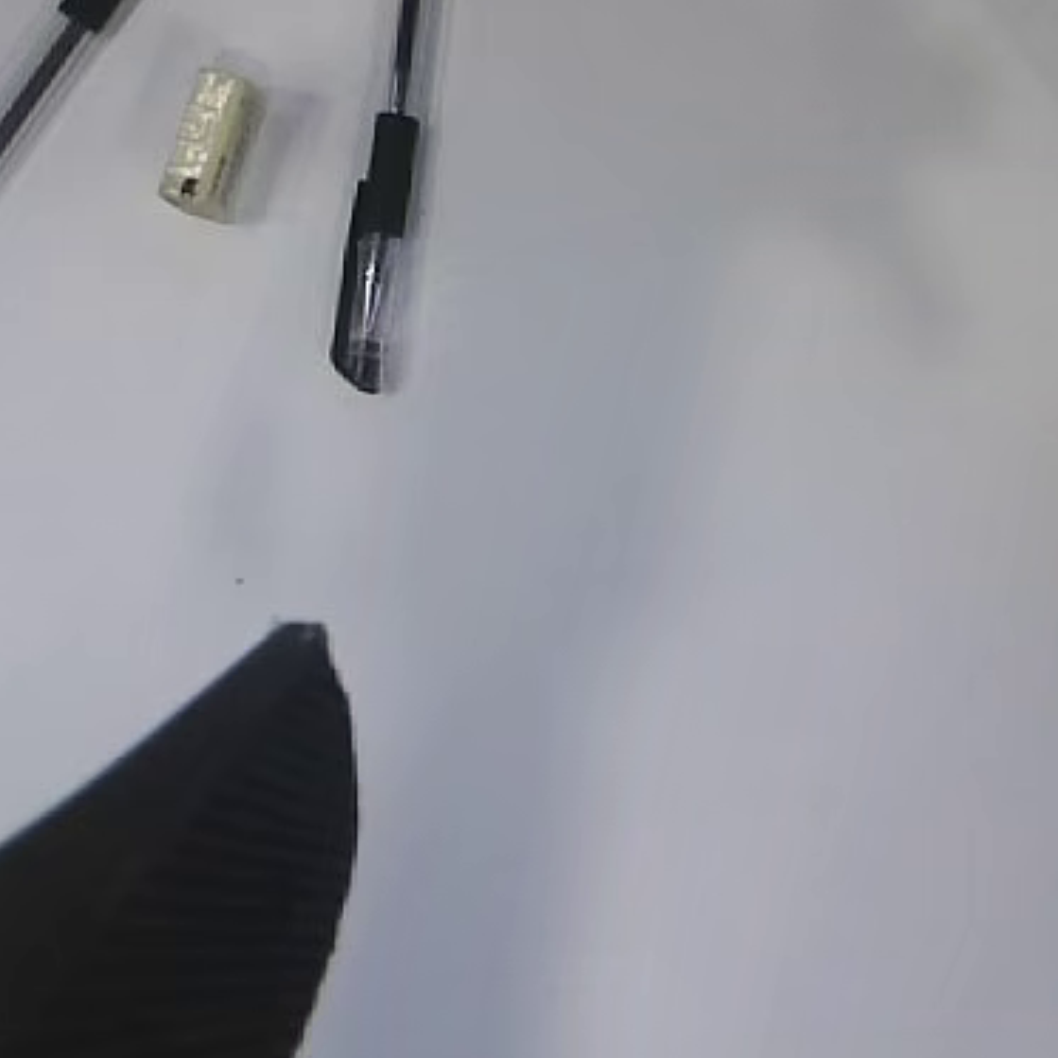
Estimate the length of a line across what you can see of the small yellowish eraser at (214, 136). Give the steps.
Physical size ~ 3.4 cm
Opposite edges: (193, 213), (233, 74)
Size in the image = sqrt((233 - 193)**2 + (213 - 74)**2) = 145 px
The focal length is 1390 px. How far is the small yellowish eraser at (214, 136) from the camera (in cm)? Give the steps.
Distance from the camera = focal length * physical size / size in the image = 1390 * 3.4 / 145 = 32.6 cm
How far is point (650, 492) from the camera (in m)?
0.344
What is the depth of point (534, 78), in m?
0.352
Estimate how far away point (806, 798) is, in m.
0.339
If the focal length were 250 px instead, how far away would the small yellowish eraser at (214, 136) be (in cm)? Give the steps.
Distance from the camera = focal length * physical size / size in the image = 250 * 3.4 / 145 = 5.9 cm
